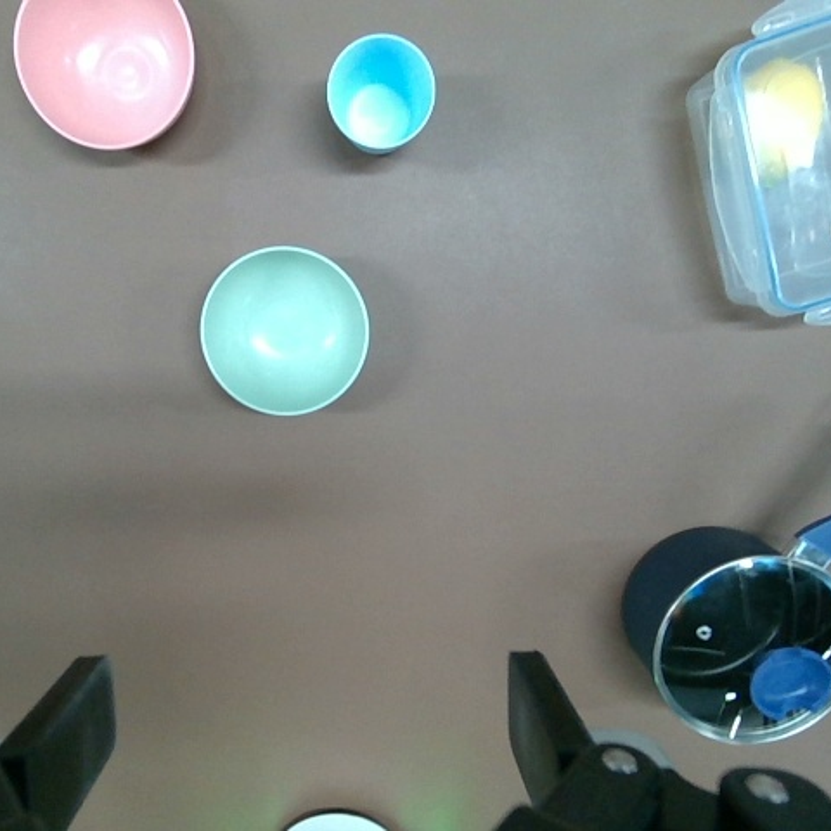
To push the green bowl @ (x=286, y=319) off the nearer of the photo's left and right edges, which side of it do I poke, right or left?
=> right
Suppose the planner mirrors the frame horizontally. Which side, left or right, holds the green bowl @ (x=286, y=319)?
=> right
